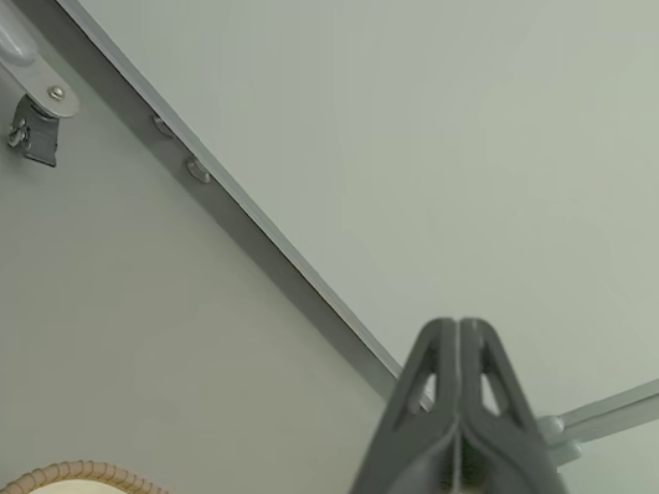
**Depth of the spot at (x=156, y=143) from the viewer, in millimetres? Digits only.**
833

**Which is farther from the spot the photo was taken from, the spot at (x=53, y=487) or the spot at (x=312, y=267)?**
spot at (x=312, y=267)

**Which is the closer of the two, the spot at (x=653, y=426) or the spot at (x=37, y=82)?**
spot at (x=37, y=82)

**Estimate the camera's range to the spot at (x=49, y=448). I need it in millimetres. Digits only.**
548

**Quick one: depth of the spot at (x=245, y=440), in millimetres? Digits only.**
709

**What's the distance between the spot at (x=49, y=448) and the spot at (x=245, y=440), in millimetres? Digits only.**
219

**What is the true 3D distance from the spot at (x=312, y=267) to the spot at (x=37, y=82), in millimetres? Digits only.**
364

